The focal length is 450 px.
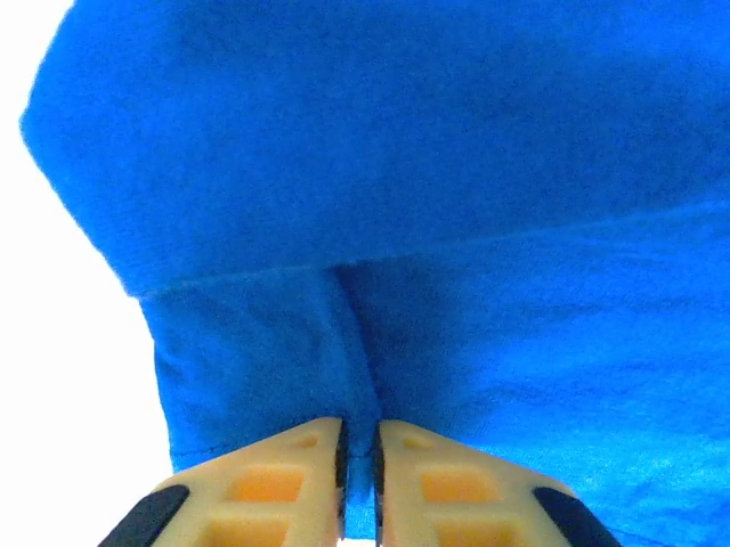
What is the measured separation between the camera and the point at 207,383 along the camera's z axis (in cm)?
9.5

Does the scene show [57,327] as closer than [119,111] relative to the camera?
No

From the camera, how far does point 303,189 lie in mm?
80

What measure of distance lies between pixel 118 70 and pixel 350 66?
0.135ft

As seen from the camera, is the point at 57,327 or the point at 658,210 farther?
the point at 57,327

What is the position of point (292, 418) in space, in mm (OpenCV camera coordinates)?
(-14, 30, 95)

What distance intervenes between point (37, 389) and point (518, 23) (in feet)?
0.451

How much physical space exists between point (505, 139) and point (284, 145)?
0.038 meters

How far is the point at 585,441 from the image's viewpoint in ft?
0.333

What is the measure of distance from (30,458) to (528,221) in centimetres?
15.2

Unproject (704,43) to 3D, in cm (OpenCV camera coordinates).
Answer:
(5.4, -3.6, 6.9)

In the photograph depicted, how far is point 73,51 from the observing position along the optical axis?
76 mm

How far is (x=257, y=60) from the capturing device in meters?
0.075

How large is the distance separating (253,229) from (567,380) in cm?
7.3

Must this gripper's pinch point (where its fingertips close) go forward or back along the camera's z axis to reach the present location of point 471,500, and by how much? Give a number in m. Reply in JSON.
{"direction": "back", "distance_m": 0.024}

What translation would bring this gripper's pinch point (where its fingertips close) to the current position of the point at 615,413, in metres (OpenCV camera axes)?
(0.057, -0.004, 0.006)

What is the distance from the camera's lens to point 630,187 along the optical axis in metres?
0.077

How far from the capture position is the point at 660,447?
103 millimetres

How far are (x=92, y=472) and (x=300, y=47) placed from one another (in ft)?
0.427

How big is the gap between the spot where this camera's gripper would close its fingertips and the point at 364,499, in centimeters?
1.4

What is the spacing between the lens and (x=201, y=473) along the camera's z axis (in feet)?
0.223

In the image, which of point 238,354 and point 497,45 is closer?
point 497,45

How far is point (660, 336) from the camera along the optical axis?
3.64 inches

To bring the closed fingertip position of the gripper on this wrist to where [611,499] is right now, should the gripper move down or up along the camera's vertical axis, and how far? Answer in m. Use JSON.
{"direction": "down", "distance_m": 0.021}

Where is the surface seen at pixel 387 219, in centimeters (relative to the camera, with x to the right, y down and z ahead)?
(0.5, -1.0, 8.1)
